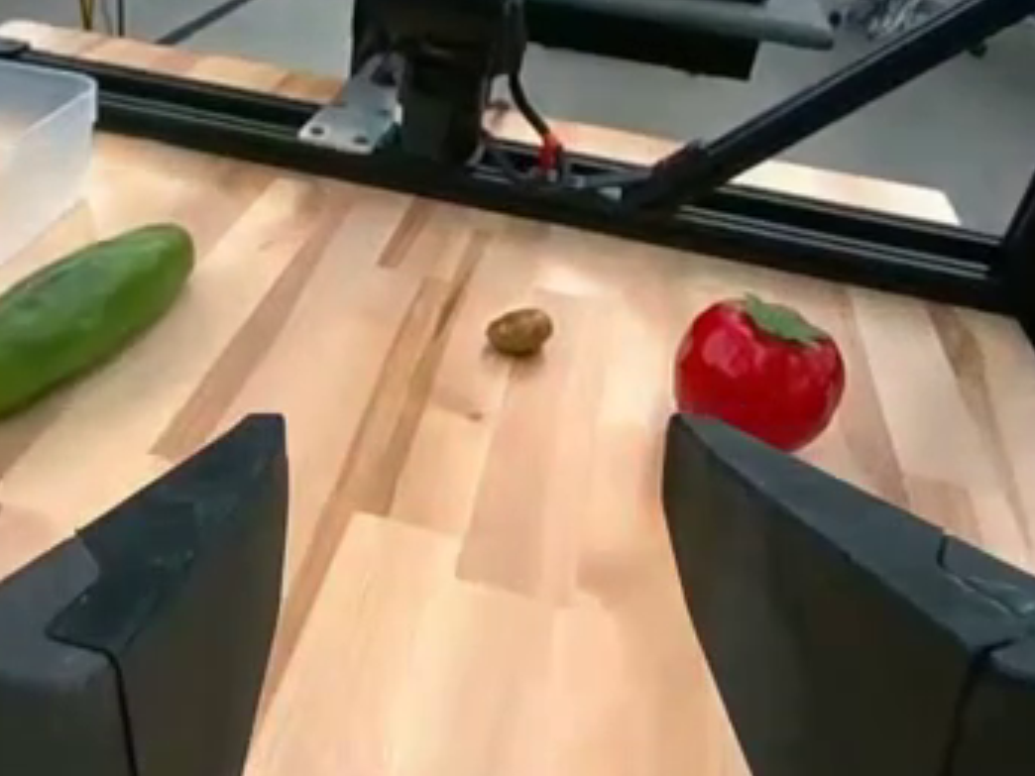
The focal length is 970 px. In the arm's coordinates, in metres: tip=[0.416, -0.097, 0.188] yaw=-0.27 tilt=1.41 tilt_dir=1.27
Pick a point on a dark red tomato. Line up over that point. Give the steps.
Dark red tomato: pixel (756, 364)
Where the gripper would land: below the image
Error right in the image ≈ 0.157 m
Error up in the image ≈ 0.239 m
Image right, in the arm's axes = (cos(yaw), sin(yaw)) = (cos(-0.27), sin(-0.27)) = (0.964, -0.267)
Image up, in the arm's axes = (-sin(yaw), cos(yaw)) = (0.267, 0.964)
Move = error right × image right + error up × image up = 0.157 × (0.964, -0.267) + 0.239 × (0.267, 0.964) = (0.215, 0.188) m
Goal = tip + move = (0.416, -0.097) + (0.215, 0.188) = (0.631, 0.091) m
Distance to move = √(0.215² + 0.188²) = 0.286 m
Lined up before moving (within 0.02 m)? 0.286 ≥ 0.02, so no
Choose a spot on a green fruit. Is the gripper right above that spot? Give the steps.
Green fruit: pixel (75, 310)
Where the gripper would land: below the image
Error right in the image ≈ -0.123 m
Error up in the image ≈ 0.269 m
Image right, in the arm's axes = (cos(yaw), sin(yaw)) = (cos(-0.27), sin(-0.27)) = (0.964, -0.267)
Image up, in the arm's axes = (-sin(yaw), cos(yaw)) = (0.267, 0.964)
Move = error right × image right + error up × image up = -0.123 × (0.964, -0.267) + 0.269 × (0.267, 0.964) = (-0.047, 0.292) m
Goal = tip + move = (0.416, -0.097) + (-0.047, 0.292) = (0.369, 0.195) m
Distance to move = √((-0.047)² + 0.292²) = 0.296 m
Lined up (within 0.02 m)? 0.296 ≥ 0.02, so no
